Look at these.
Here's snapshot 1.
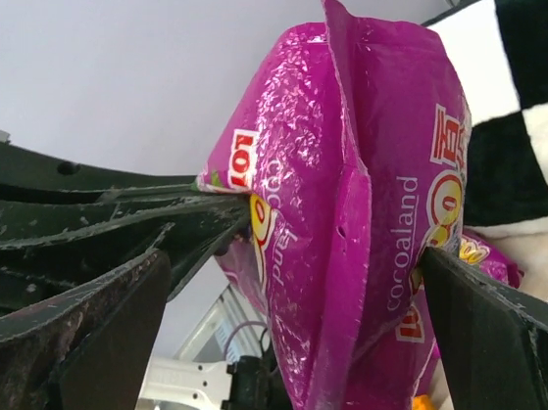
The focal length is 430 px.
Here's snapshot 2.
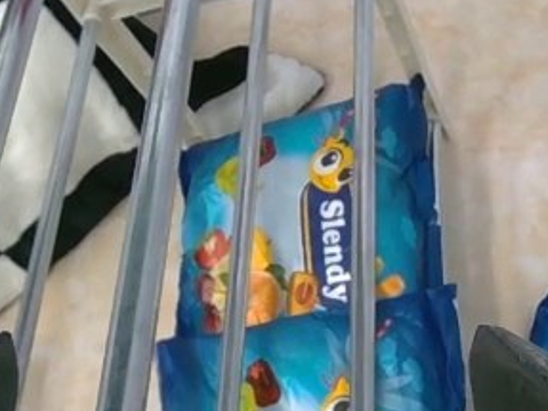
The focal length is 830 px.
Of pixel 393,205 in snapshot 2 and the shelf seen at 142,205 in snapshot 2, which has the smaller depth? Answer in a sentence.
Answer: Looking at pixel 393,205 in snapshot 2 and the shelf seen at 142,205 in snapshot 2, what sits nearer the lens is the shelf seen at 142,205 in snapshot 2.
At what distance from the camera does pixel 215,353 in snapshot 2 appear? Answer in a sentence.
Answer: The estimated depth of pixel 215,353 in snapshot 2 from the camera is 49.3 cm.
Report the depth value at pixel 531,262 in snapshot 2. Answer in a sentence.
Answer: The depth of pixel 531,262 in snapshot 2 is 52.1 cm.
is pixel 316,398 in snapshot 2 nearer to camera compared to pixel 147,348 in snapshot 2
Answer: no
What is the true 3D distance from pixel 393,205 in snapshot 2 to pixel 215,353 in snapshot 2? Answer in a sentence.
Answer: A straight line from pixel 393,205 in snapshot 2 to pixel 215,353 in snapshot 2 would be 14.1 cm long.
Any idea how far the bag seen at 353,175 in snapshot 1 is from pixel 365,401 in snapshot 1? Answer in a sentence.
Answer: From the bag seen at 353,175 in snapshot 1 to pixel 365,401 in snapshot 1 it is 7.6 cm.
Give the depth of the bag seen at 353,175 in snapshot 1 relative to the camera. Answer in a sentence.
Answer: The bag seen at 353,175 in snapshot 1 appears at a camera distance of 11.6 cm.
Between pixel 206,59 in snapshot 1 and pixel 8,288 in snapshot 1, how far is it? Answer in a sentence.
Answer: The vector from pixel 8,288 in snapshot 1 to pixel 206,59 in snapshot 1 has a length of 59.4 cm.
